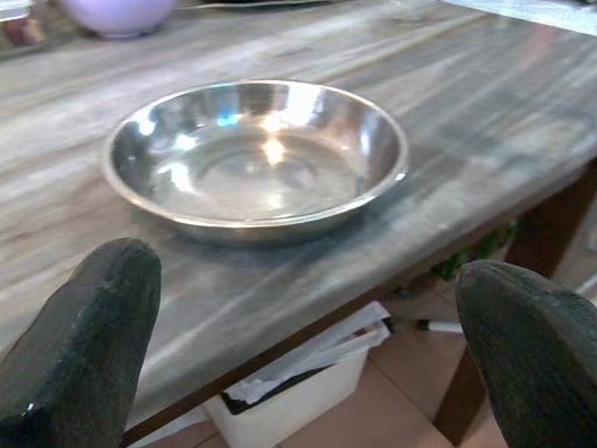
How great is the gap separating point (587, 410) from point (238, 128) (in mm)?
251

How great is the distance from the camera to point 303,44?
0.46 m

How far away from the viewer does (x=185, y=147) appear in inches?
10.58

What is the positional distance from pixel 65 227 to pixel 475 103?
0.30 m

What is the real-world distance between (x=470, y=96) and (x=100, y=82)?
30.2 cm

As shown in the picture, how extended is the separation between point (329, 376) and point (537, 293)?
793 mm

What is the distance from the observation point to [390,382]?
97.9 centimetres

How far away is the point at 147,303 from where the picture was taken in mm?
93

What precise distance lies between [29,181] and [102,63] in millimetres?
192

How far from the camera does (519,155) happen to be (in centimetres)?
30.0

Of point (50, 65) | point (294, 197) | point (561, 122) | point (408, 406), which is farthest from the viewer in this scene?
point (408, 406)

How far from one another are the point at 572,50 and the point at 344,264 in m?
0.39

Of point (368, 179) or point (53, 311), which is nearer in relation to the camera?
point (53, 311)

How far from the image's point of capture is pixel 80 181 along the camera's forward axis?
0.26 meters

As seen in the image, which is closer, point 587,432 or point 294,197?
point 587,432

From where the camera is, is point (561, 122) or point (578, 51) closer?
point (561, 122)

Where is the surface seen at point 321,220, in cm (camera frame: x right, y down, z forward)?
(1.1, -0.2, 21.2)

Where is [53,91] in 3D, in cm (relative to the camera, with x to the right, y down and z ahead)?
(-20.0, -10.8, 37.0)

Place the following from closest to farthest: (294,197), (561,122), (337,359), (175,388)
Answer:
(175,388) < (294,197) < (561,122) < (337,359)

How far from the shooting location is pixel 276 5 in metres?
0.57

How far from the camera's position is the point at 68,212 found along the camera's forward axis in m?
0.24

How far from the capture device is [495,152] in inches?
11.89

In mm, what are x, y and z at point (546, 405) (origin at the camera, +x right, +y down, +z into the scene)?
(38, 28, 71)
